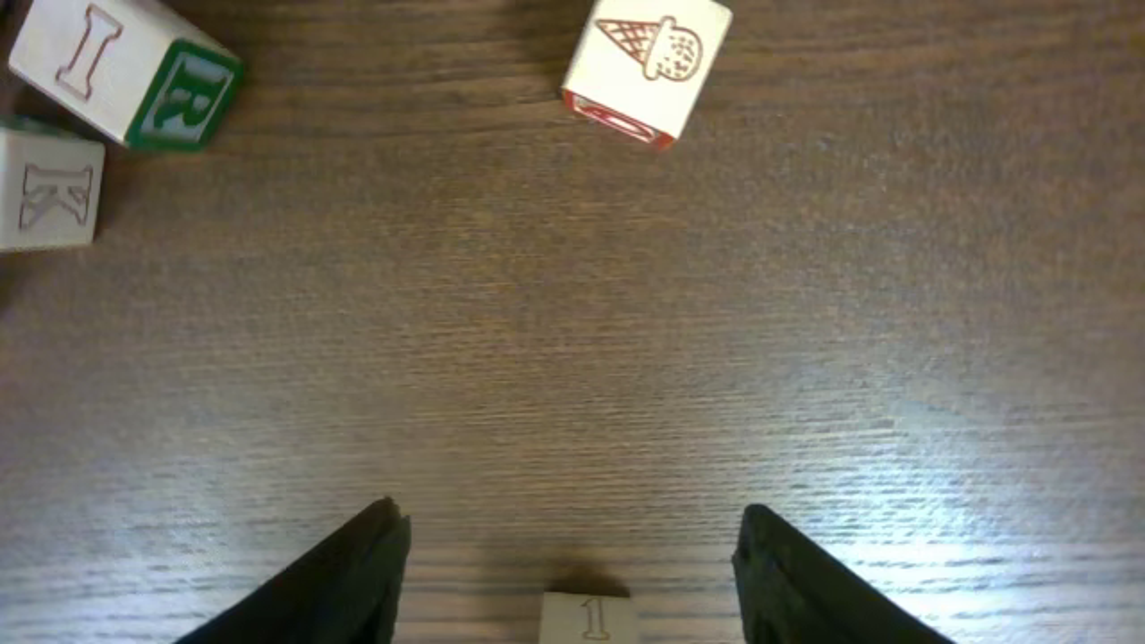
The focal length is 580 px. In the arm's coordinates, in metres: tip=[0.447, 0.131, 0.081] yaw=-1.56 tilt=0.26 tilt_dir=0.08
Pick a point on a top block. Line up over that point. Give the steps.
Top block: pixel (650, 38)
Spot straight below the gripper: (573, 382)
Gap right in the image: about 0.017 m
Gap up in the image: about 0.092 m
Image right, in the arm's axes = (cos(yaw), sin(yaw)) = (cos(-1.56), sin(-1.56)) = (0.011, -1.000)
Image up, in the arm's axes = (-sin(yaw), cos(yaw)) = (1.000, 0.011)
Move = gap right * image right + gap up * image up = 0.017 * (0.011, -1.000) + 0.092 * (1.000, 0.011) = (0.092, -0.016) m
Goal = tip + move = (0.447, 0.131) + (0.092, -0.016) = (0.539, 0.115) m
Length of the move = sqrt(0.092^2 + (-0.016)^2) = 0.093 m
Lined up to begin with (within 0.02 m)? 0.093 >= 0.02, so no
